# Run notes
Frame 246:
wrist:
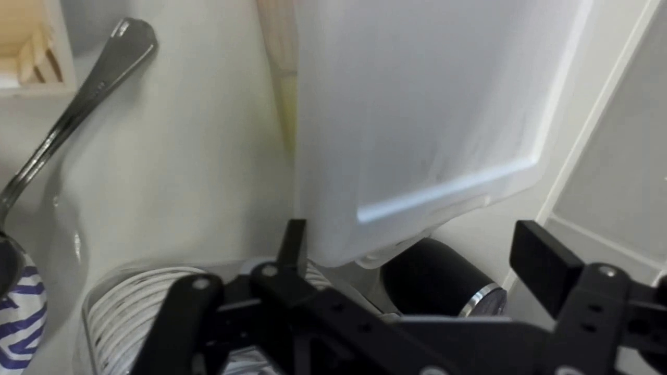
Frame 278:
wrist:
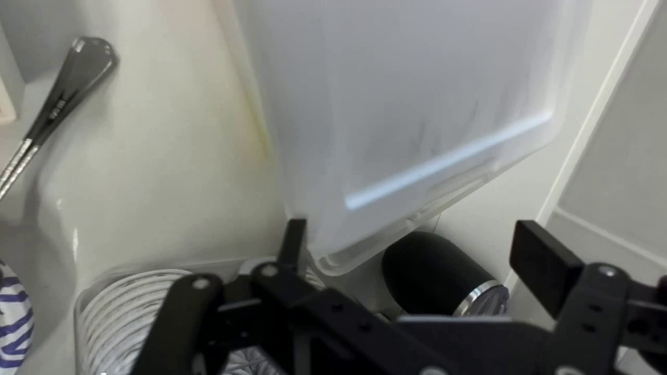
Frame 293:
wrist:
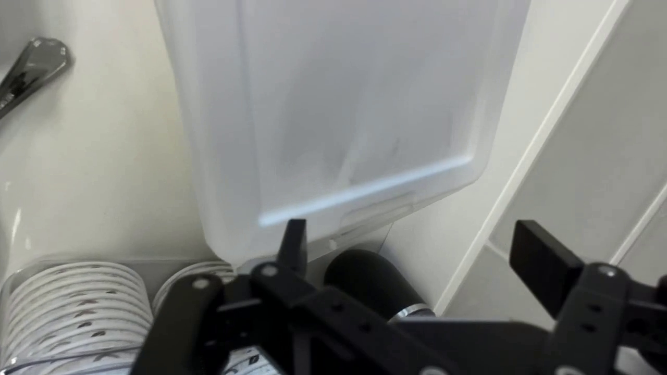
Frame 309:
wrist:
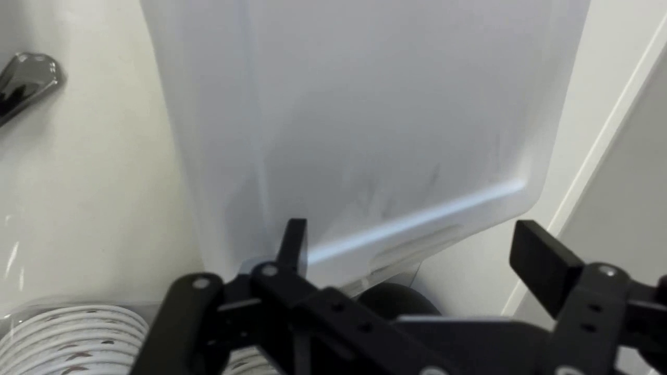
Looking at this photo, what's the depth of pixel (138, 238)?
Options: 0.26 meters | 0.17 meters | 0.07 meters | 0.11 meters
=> 0.26 meters
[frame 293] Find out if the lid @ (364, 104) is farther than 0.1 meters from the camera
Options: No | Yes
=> Yes
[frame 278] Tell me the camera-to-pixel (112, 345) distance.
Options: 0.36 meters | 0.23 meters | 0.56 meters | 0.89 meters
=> 0.23 meters
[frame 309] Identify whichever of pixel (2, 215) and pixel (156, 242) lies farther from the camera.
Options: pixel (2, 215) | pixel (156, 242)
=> pixel (156, 242)
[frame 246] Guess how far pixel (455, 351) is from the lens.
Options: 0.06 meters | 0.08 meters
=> 0.08 meters
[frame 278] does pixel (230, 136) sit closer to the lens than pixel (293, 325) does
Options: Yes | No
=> No
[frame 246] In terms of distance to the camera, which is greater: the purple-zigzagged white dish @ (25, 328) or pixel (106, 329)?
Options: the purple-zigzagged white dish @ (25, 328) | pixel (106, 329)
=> pixel (106, 329)
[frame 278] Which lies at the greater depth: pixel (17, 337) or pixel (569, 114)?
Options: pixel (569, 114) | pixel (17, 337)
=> pixel (569, 114)
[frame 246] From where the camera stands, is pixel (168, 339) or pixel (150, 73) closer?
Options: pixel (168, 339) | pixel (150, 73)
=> pixel (168, 339)
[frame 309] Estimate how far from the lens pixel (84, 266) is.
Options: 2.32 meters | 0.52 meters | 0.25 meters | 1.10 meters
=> 0.25 meters
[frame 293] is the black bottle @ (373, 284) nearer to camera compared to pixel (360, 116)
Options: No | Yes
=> No
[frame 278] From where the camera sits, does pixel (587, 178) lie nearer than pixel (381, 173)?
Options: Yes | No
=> No
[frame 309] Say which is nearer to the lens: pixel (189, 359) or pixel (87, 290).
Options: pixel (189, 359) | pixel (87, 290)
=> pixel (189, 359)
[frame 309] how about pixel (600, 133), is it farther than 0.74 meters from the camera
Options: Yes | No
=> No
